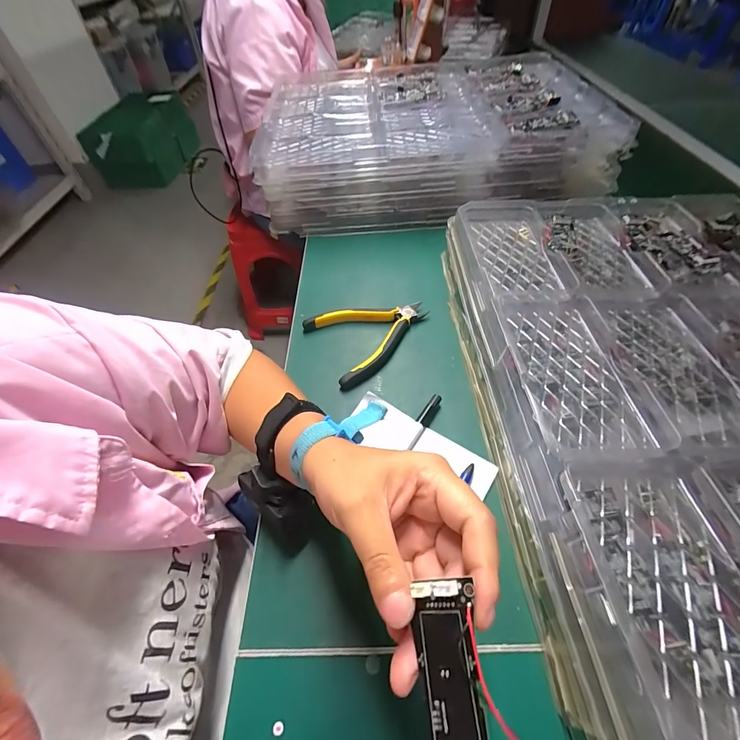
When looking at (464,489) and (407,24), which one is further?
(407,24)

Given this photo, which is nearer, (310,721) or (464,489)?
(464,489)

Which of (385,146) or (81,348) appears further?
(385,146)

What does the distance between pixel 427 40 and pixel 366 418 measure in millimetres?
961

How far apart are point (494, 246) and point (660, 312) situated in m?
0.190

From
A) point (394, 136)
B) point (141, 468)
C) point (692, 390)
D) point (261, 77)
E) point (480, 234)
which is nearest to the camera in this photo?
point (141, 468)

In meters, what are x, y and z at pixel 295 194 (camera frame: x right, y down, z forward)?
(-0.115, -0.270, 0.547)

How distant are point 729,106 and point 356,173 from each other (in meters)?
1.646

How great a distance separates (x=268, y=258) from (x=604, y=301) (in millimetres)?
1116

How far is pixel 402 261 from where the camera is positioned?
0.641 meters

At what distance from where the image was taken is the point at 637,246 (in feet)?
1.421

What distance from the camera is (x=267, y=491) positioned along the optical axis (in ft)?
0.876

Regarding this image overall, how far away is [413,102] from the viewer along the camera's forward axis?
25.67 inches

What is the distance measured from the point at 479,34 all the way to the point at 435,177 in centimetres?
125.7

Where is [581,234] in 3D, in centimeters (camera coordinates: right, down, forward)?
(27.3, -17.6, 45.9)

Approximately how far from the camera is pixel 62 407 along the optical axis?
18.1 centimetres

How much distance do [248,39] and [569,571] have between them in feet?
3.444

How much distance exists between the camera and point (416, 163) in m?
0.515

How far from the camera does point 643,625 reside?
208mm

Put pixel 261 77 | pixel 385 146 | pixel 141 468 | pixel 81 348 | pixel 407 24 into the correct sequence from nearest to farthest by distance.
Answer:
pixel 81 348 < pixel 141 468 < pixel 385 146 < pixel 261 77 < pixel 407 24

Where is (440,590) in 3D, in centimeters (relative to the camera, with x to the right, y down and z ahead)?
(2.9, 9.0, 14.5)

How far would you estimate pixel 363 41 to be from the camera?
1.410 m

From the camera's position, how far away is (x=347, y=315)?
44.4 centimetres
